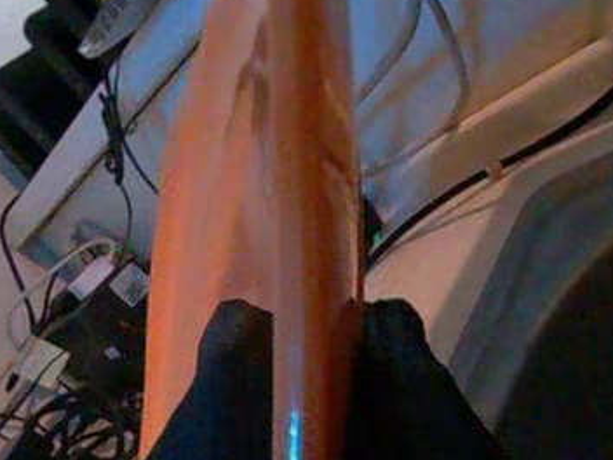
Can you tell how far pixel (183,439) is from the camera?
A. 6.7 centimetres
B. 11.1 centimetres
A

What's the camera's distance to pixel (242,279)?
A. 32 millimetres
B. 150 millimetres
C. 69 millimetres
B

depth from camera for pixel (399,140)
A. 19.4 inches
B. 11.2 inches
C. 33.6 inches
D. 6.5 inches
A

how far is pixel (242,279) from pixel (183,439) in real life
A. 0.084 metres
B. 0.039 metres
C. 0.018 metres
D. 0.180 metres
A

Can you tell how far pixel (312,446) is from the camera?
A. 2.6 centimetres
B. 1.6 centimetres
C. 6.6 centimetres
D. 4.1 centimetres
C

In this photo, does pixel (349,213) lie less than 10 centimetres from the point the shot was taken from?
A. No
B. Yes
B

